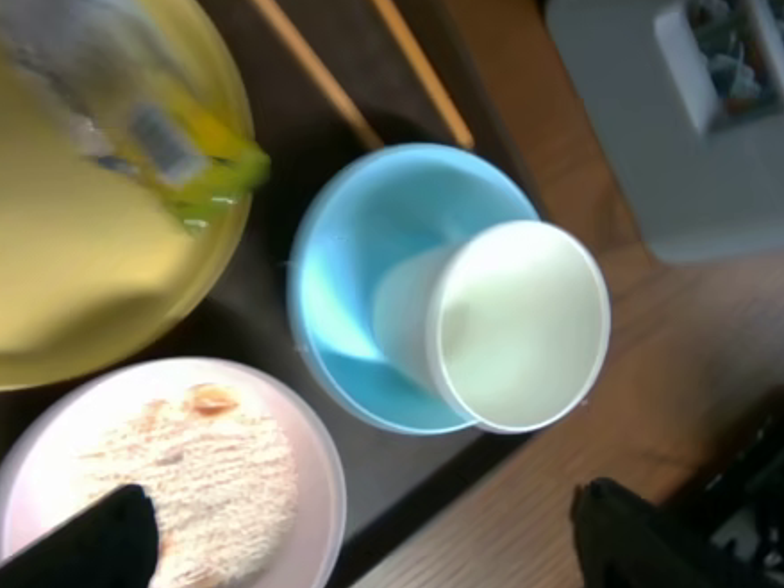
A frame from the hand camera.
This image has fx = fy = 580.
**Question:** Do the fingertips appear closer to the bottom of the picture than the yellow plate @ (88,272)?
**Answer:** Yes.

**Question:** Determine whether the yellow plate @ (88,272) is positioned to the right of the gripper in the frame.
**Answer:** no

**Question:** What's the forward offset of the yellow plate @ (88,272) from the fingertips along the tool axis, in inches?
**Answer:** About 5.8 inches along the axis.

